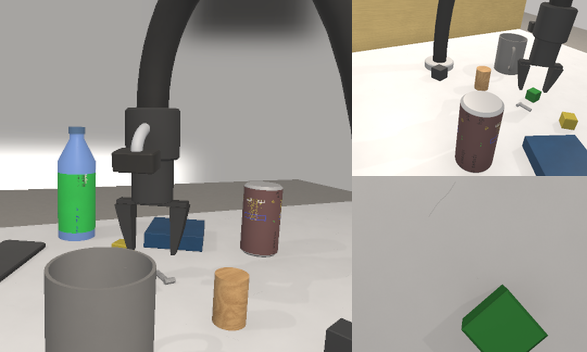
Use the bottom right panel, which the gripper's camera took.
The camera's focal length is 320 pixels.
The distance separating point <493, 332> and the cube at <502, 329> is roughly four millimetres.
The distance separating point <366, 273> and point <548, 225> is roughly ninety-six millimetres.
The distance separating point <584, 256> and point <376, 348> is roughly one hundred eighteen millimetres.
